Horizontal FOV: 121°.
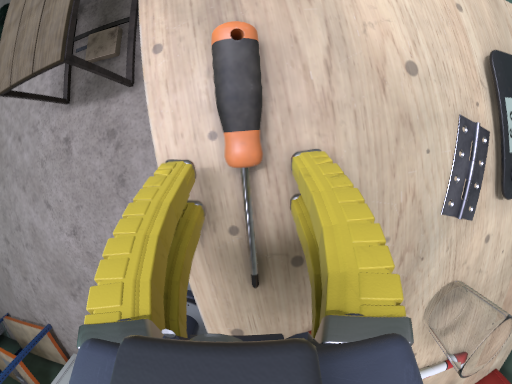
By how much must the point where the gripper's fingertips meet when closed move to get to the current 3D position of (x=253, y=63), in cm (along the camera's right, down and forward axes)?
(0.5, -8.0, -0.8)

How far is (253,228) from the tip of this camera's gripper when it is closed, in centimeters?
4.2

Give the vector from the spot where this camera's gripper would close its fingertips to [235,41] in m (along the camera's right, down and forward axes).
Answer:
(-0.006, -0.093, -0.015)

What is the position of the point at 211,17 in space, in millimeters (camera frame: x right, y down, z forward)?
(-35, -138, 155)

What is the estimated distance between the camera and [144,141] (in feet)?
3.455

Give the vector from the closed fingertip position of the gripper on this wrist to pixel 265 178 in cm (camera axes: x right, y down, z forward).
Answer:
(1.4, -0.9, 3.4)

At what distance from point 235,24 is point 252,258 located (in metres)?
0.168

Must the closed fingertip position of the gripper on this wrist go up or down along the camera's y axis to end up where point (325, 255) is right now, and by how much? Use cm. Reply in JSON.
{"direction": "down", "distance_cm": 2.2}

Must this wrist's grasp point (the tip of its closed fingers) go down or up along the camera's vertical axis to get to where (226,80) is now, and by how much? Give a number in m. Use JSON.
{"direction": "up", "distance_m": 0.068}

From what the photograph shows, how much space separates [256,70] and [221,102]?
31 mm

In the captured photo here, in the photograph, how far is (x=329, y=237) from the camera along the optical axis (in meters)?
0.081

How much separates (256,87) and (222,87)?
21 millimetres

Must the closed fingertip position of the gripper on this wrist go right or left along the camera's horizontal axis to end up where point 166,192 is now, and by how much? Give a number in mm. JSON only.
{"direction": "left", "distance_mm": 36}

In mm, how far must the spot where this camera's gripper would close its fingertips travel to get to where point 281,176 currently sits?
44

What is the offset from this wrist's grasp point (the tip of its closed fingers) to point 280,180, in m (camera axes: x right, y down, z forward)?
(0.025, -0.007, 0.034)

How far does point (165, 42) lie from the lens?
159 mm

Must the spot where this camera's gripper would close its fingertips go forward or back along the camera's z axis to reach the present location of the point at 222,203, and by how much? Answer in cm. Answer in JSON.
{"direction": "forward", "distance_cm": 3.8}

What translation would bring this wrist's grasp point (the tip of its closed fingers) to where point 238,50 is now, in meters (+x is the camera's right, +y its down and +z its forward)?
(-0.004, -0.088, -0.013)

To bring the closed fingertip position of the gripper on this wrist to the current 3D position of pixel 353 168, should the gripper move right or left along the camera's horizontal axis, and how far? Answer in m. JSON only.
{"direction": "right", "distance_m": 0.083}

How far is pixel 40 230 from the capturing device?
115.4 centimetres
